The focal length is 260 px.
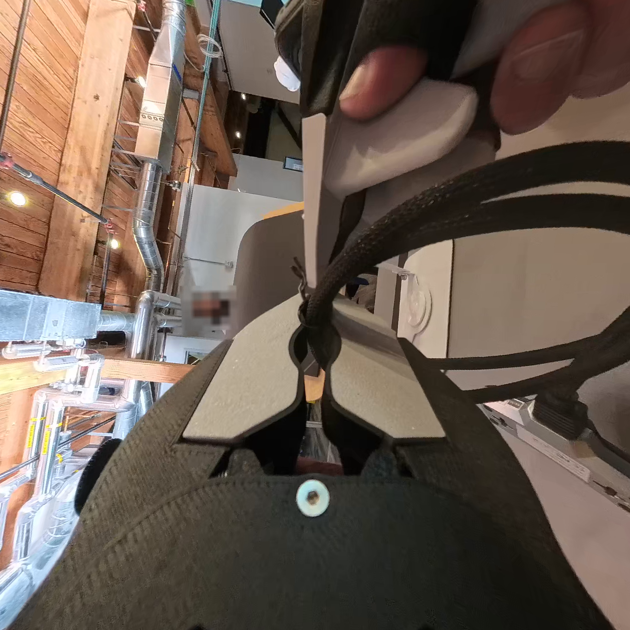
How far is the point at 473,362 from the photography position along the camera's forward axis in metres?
0.150

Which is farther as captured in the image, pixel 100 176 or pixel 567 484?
pixel 100 176

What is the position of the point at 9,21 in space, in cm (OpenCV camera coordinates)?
(-247.3, -237.3, 213.7)

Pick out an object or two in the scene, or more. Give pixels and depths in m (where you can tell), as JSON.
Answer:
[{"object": "switch", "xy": [552, 446], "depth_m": 0.157}, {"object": "black braided hdmi cable", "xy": [443, 218]}]

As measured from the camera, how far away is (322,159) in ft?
0.316

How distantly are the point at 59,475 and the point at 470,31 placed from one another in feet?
13.729

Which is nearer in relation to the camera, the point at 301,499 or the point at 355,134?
the point at 301,499

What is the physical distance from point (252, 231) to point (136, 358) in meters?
2.993

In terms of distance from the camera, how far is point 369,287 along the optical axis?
3102 millimetres

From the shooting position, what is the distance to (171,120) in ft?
10.630

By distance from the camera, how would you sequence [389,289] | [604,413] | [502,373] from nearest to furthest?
1. [604,413]
2. [502,373]
3. [389,289]

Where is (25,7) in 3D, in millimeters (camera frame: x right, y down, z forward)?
(-2362, -2514, 2158)

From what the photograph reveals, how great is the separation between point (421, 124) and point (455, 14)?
0.026 metres

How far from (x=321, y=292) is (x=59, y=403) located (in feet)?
10.814

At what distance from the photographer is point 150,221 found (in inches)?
123.71

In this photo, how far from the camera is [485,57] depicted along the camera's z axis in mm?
79

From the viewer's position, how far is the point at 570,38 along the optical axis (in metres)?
0.068

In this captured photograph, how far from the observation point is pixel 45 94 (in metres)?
2.499
